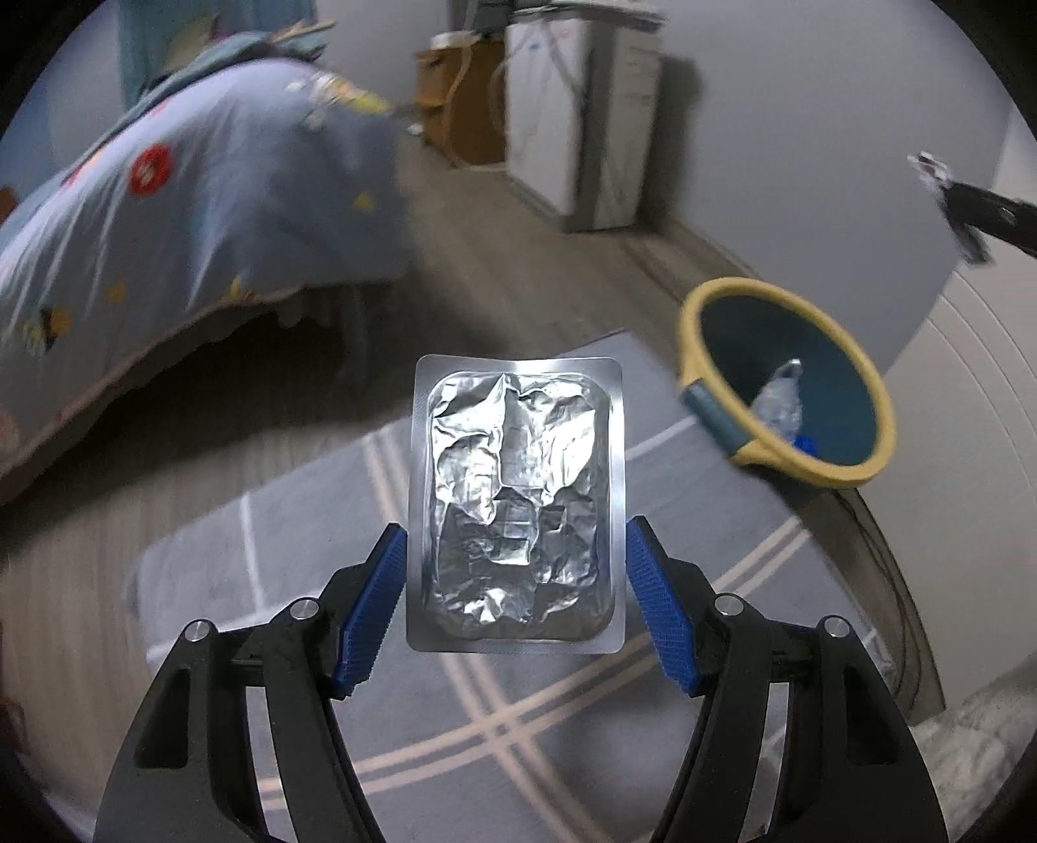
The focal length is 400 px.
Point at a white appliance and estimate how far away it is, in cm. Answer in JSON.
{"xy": [563, 144], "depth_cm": 76.6}
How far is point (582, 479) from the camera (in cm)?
11.5
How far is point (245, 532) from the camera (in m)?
0.244
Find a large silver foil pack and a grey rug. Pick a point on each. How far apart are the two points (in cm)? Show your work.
Large silver foil pack: pixel (516, 516), depth ~ 11.2 cm
Grey rug: pixel (462, 748), depth ~ 17.7 cm
Offset across the image ~ 16.6 cm
Depth offset = 17.7 - 11.2 = 6.5 cm
Total distance = sqrt(offset across the image**2 + depth offset**2) = sqrt(16.6**2 + 6.5**2) = 17.8 cm
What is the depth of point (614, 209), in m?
0.918
